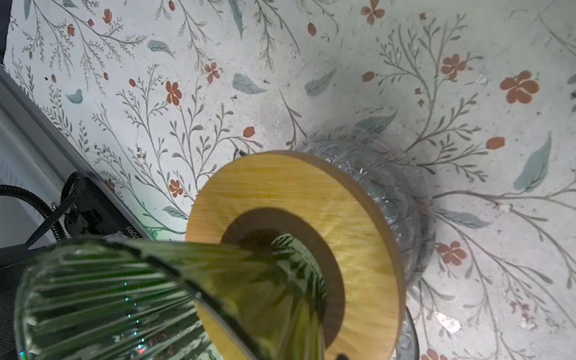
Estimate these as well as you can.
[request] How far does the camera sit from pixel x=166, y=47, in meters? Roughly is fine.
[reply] Roughly 0.30 meters.
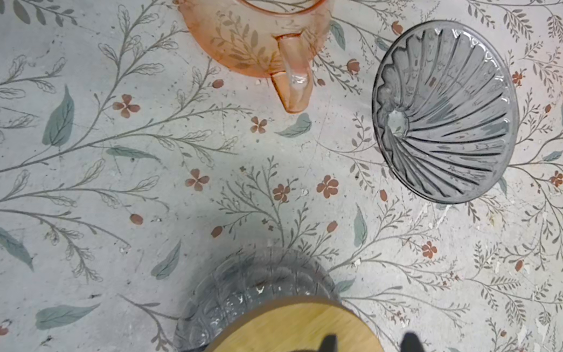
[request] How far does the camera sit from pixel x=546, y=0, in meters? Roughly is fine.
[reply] Roughly 0.31 meters.
